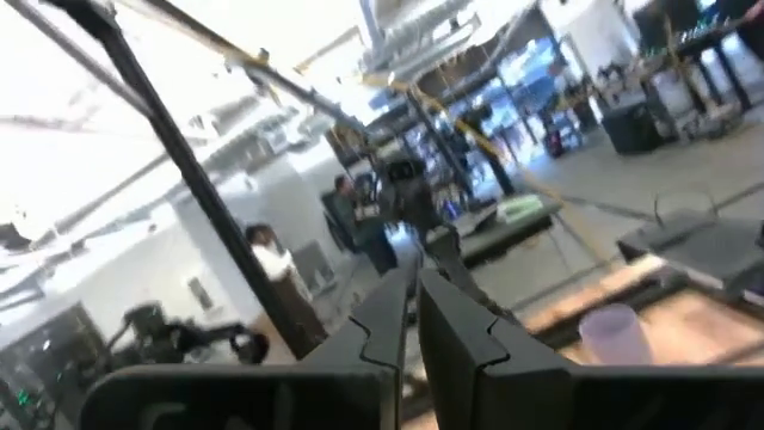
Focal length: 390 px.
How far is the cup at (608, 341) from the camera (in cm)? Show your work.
Actual size ≈ 7.3 cm
Endpoints: (588, 349), (641, 329)
Apparent size = √((641 - 588)² + (349 - 329)²) = 57 px
Depth = focal length · actual size / apparent size = 390 · 7.3 / 57 = 49.9 cm
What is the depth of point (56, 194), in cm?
376.7
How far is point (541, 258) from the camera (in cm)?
345.7
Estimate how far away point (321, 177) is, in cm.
547.0
